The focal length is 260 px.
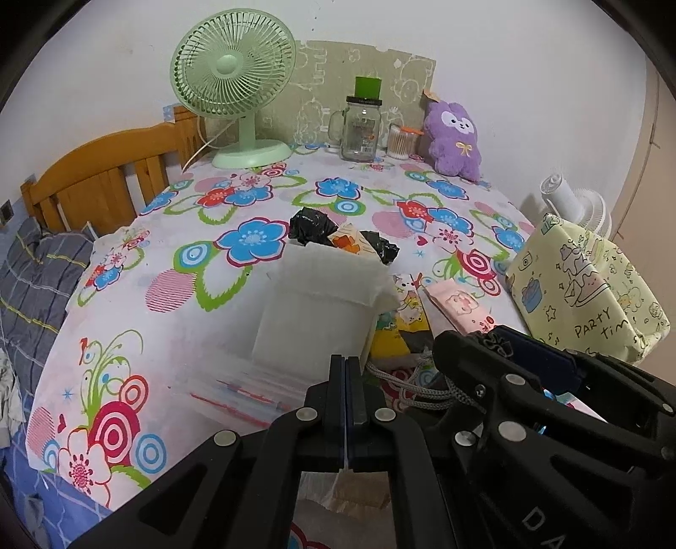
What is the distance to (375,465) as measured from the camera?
0.065 m

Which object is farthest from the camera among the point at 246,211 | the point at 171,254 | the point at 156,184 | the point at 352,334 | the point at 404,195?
the point at 156,184

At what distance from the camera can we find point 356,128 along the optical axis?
431 millimetres

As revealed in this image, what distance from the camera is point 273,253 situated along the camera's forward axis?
0.254 m

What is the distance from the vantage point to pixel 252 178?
39.0 cm

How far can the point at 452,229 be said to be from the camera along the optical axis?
1.057 feet

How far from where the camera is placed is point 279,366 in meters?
0.155

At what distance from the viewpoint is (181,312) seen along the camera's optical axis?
0.193 metres

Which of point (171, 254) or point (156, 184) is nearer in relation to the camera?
point (171, 254)

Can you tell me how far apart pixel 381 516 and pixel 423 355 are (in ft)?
0.354

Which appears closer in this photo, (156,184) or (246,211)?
(246,211)

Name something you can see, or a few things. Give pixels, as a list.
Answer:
- clear bag (271, 393)

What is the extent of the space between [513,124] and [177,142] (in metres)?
0.923

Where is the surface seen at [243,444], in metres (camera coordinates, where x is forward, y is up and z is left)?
(0.068, -0.047, 0.031)

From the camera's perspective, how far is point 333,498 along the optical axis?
11.4cm

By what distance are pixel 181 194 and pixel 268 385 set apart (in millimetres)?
376

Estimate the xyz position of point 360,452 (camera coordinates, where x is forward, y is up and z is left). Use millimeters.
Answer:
(66, -46, -6)

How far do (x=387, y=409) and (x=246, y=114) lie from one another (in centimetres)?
48.1
